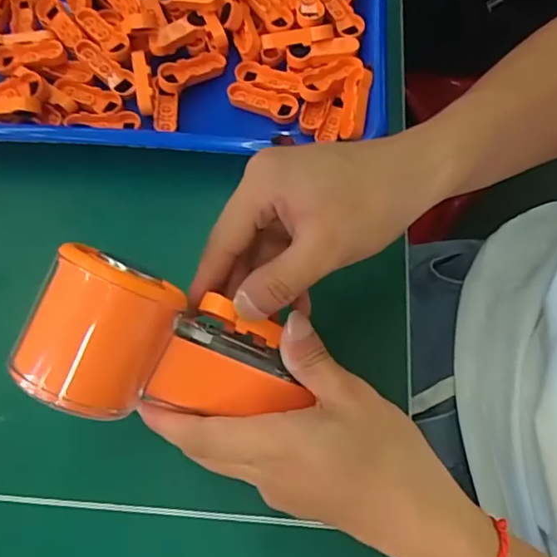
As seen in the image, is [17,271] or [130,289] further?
[17,271]

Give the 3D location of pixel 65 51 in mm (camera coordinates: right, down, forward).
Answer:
(-149, -159, 371)

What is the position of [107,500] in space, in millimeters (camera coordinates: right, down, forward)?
(-91, 118, 290)

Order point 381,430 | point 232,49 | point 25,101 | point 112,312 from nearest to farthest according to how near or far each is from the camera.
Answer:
point 112,312 → point 381,430 → point 25,101 → point 232,49

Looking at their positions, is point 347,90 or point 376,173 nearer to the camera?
point 376,173

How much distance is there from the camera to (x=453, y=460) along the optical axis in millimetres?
365

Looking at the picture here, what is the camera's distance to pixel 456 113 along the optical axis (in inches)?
10.50

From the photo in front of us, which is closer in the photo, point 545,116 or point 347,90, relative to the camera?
point 545,116

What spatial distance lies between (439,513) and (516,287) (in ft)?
0.654

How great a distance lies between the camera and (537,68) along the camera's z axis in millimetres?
278

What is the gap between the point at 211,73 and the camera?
37.7 centimetres

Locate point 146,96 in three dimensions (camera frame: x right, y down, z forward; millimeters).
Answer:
(-90, -124, 363)

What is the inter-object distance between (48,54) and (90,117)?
5.6 cm

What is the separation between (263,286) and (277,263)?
1.2 cm

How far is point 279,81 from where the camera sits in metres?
0.376

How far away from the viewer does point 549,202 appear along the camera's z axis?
41.5 centimetres

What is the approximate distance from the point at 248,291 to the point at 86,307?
0.072 metres

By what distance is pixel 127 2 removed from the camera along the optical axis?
388mm

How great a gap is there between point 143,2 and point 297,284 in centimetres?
26.3

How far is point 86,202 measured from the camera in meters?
0.362

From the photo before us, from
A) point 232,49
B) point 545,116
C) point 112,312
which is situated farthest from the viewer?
point 232,49

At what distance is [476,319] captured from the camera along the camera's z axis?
1.244ft
